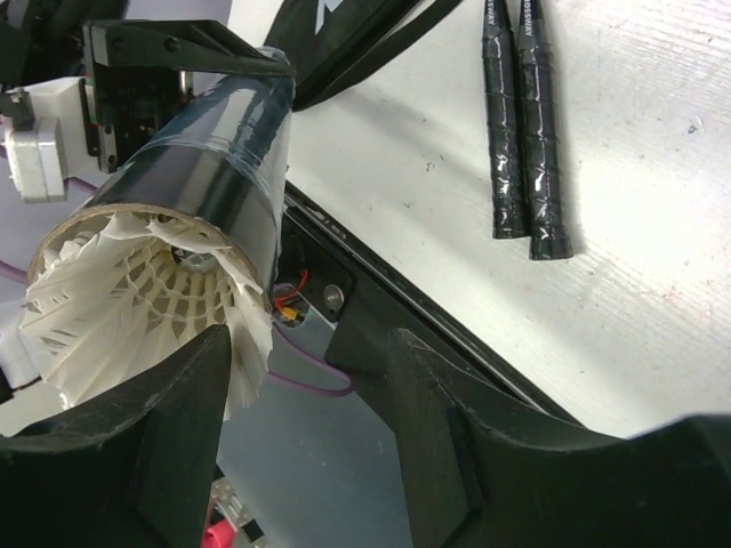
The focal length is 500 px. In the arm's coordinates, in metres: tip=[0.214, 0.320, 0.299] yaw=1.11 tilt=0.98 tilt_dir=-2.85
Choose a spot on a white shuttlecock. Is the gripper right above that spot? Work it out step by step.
White shuttlecock: at (143, 280)
Going straight down, the gripper lands at: (608, 237)
Offset right in the image ≈ -0.051 m
Offset up in the image ≈ 0.012 m (measured parallel to the ground, though from here the point appears below the landing spot)
Image right, in the arm's axes = (cos(yaw), sin(yaw)) = (cos(1.11), sin(1.11)) = (0.445, 0.896)
Image up, in the arm's axes = (-sin(yaw), cos(yaw)) = (-0.896, 0.445)
Move = offset right × image right + offset up × image up = -0.051 × (0.445, 0.896) + 0.012 × (-0.896, 0.445) = (-0.033, -0.040) m
New position = tip + move = (0.214, 0.320) + (-0.033, -0.040) = (0.181, 0.280) m
Length of the move = √((-0.033)² + (-0.040)²) = 0.052 m
Lined up (within 0.02 m)? 0.052 ≥ 0.02, so no
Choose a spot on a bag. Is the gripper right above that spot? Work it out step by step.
Bag: at (328, 33)
Going straight down, the gripper lands at: (608, 237)
Offset right in the image ≈ -0.271 m
Offset up in the image ≈ 0.179 m
Image right, in the arm's axes = (cos(yaw), sin(yaw)) = (cos(1.11), sin(1.11)) = (0.445, 0.896)
Image up, in the arm's axes = (-sin(yaw), cos(yaw)) = (-0.896, 0.445)
Move = offset right × image right + offset up × image up = -0.271 × (0.445, 0.896) + 0.179 × (-0.896, 0.445) = (-0.281, -0.163) m
New position = tip + move = (0.214, 0.320) + (-0.281, -0.163) = (-0.067, 0.157) m
Length of the move = √((-0.281)² + (-0.163)²) = 0.325 m
Lined up (within 0.02 m)? 0.325 ≥ 0.02, so no
